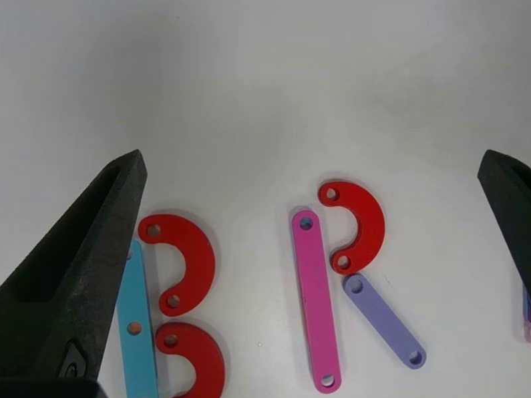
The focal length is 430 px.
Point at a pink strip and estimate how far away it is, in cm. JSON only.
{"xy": [311, 265], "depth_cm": 30.7}
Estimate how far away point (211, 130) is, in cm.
31.2
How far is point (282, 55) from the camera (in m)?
0.322
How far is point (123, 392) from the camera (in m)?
0.295
